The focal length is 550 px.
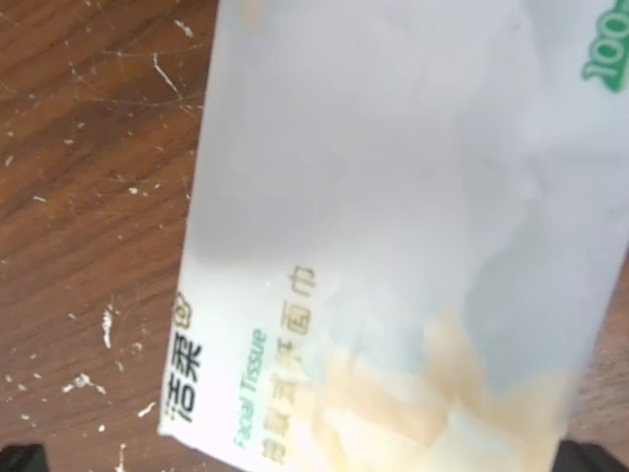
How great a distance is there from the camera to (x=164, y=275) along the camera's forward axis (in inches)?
7.61

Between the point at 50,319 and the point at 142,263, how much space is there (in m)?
0.051

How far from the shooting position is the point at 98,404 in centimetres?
21.6

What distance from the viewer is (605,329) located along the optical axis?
0.158m

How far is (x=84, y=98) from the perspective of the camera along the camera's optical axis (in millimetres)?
184

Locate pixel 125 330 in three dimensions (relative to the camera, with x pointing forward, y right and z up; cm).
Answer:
(20.4, -7.1, -3.2)

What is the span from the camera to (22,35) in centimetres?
18.4

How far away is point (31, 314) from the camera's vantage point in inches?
8.46

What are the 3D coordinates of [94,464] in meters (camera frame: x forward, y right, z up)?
(0.225, -0.089, -0.084)

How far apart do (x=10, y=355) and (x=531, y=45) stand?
0.218 metres

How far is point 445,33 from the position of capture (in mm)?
137

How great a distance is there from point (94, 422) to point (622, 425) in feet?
0.592

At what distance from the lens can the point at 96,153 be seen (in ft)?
0.618

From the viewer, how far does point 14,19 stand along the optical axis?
184mm

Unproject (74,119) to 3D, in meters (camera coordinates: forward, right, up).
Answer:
(0.187, -0.086, 0.039)
